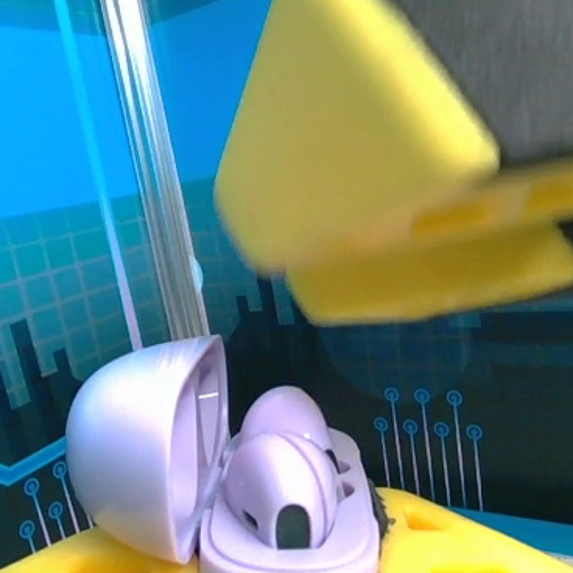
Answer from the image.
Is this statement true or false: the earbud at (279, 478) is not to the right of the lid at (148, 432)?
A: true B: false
B: false
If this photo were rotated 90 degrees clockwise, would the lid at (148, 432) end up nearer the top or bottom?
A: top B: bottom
A: top
